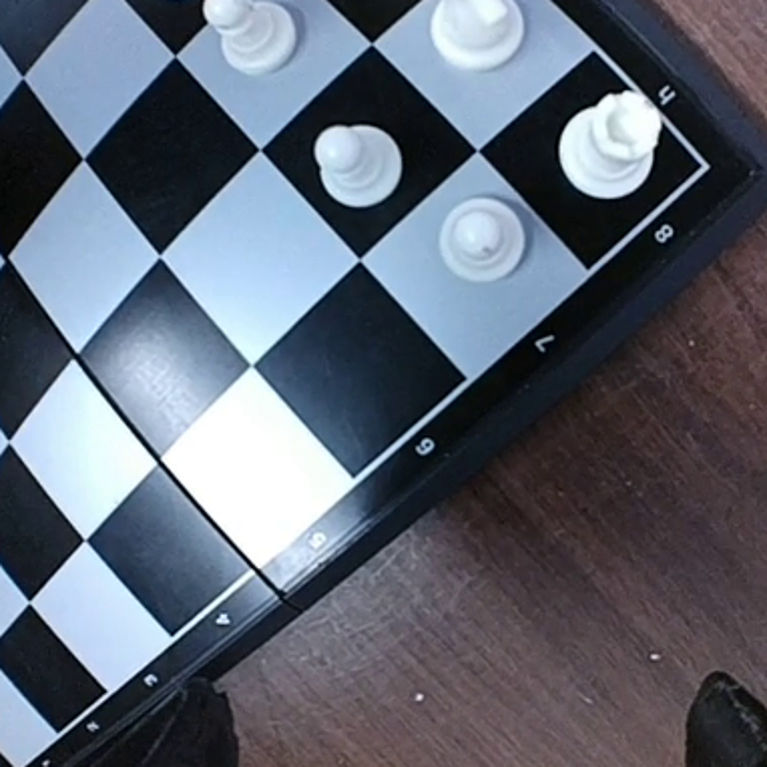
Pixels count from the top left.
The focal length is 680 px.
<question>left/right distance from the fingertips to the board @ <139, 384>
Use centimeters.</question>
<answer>Left: 7.0 centimetres.</answer>
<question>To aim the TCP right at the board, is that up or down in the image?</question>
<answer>Up.</answer>
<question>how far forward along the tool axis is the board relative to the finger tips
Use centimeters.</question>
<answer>6.3 centimetres.</answer>
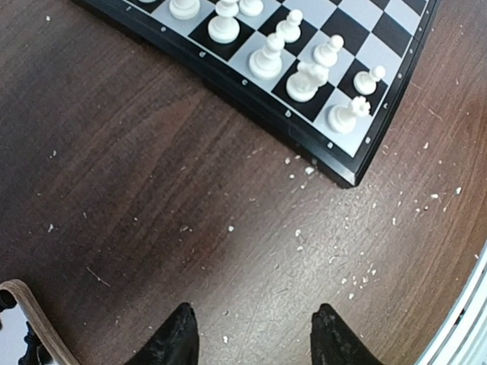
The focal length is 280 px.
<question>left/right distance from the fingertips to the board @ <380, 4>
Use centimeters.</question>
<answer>Right: 10.4 centimetres.</answer>
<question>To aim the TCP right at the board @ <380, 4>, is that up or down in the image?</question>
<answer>Up.</answer>
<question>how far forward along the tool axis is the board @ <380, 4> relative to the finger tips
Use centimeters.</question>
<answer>16.9 centimetres.</answer>
